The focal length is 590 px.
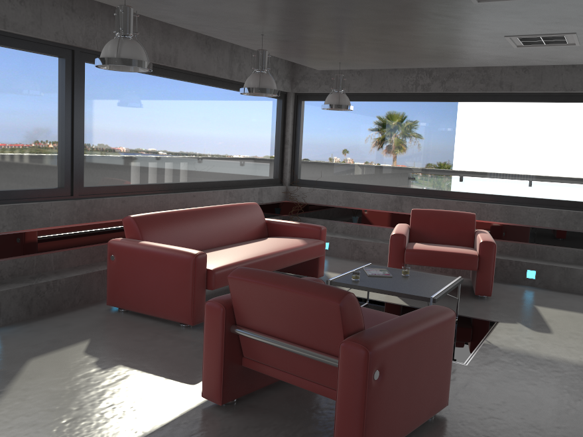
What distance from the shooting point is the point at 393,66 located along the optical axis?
7253mm

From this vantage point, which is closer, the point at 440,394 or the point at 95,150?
the point at 440,394

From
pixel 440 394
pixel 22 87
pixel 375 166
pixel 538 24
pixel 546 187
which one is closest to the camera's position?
pixel 440 394

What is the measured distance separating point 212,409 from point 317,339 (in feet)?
2.98

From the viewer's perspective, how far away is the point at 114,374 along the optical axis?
157 inches

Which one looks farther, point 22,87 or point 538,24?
point 22,87

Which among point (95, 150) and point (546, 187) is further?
point (546, 187)

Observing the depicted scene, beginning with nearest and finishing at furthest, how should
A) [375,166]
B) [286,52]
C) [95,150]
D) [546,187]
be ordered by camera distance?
[95,150], [286,52], [546,187], [375,166]

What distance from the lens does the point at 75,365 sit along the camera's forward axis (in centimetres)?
411

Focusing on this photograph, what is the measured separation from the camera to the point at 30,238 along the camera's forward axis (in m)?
5.37

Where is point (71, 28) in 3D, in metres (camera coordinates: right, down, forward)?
(-2.08, -1.80, 5.54)

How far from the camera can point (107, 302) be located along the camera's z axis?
17.9ft

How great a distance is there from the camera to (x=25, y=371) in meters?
3.96

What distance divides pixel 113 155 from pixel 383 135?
13.7 feet

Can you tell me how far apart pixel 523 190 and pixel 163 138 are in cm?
480

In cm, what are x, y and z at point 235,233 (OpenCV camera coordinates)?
(-65, 17, 674)

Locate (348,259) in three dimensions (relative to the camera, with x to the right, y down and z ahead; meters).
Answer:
(0.84, 0.60, 8.64)

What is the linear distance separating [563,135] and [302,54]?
12.0 ft

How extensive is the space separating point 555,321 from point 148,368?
13.3ft

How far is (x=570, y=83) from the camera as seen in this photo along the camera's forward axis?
7.44 meters

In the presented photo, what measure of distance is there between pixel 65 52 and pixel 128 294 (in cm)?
240

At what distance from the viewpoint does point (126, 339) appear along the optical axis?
4.69 meters

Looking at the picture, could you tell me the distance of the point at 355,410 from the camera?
2893mm
